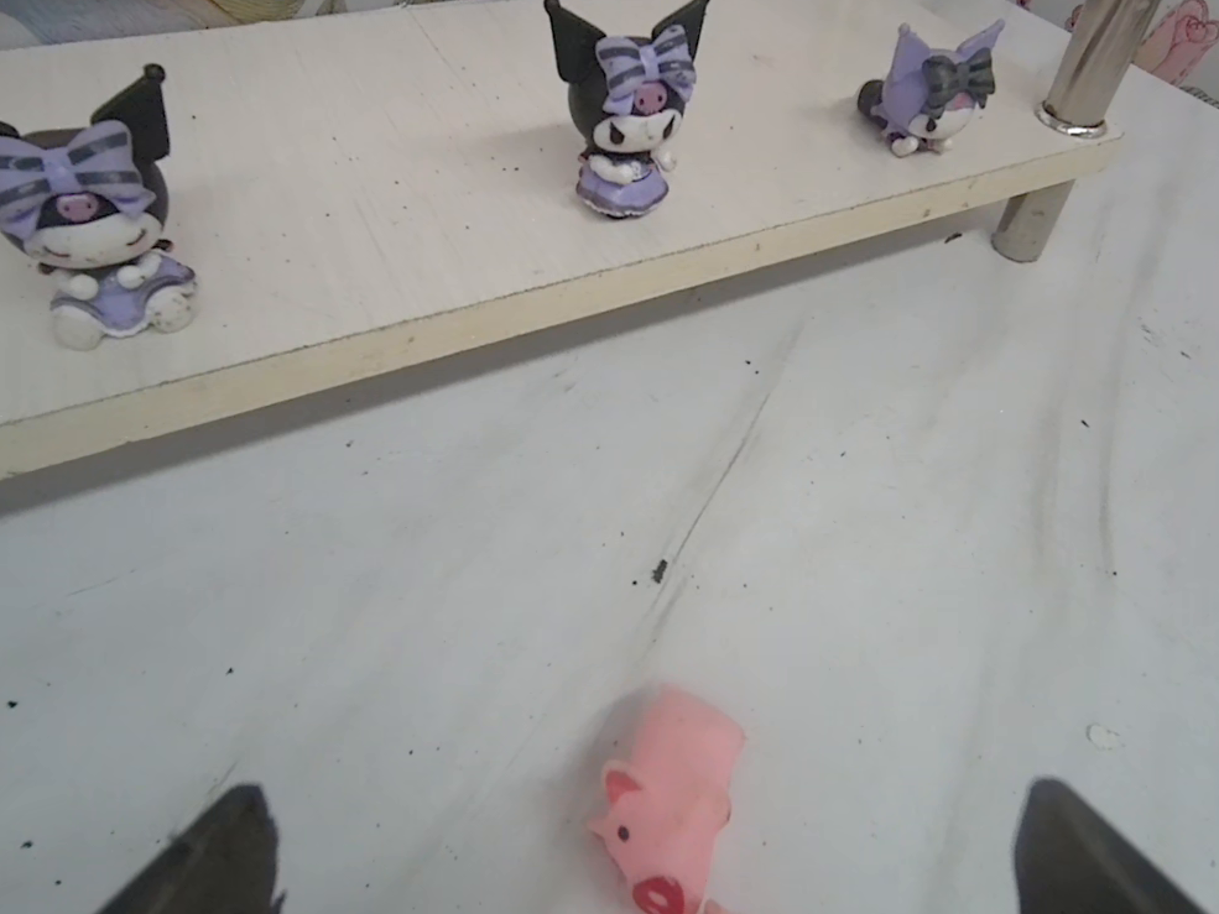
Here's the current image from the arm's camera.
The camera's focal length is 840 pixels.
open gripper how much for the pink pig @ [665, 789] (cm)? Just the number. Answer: 2.9
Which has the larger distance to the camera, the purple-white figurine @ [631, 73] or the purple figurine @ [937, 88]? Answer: purple figurine
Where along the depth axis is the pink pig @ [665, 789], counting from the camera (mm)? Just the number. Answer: 190
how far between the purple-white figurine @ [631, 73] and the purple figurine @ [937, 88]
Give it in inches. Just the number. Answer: 5.1
